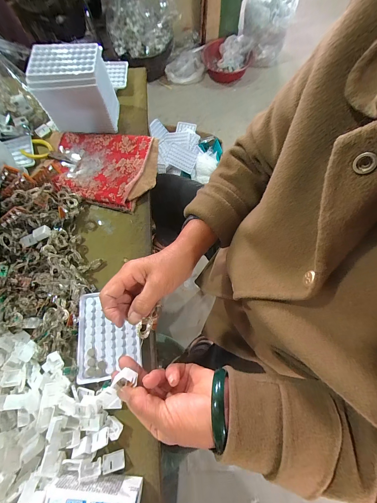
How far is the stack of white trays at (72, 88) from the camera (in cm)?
43.8
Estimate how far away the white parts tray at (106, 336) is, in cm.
33.5
